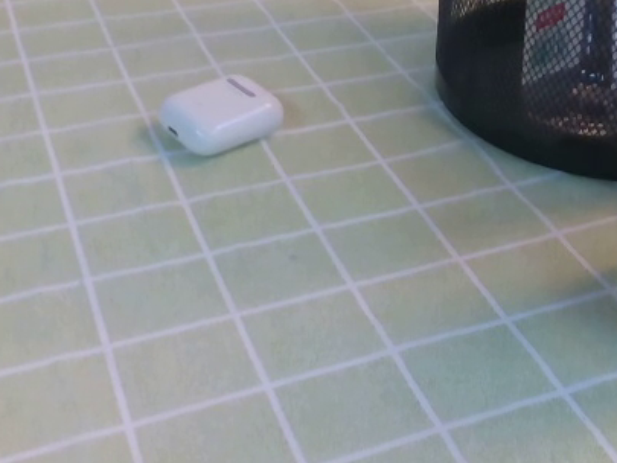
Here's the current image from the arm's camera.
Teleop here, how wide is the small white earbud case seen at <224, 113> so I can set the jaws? about 0.052 m
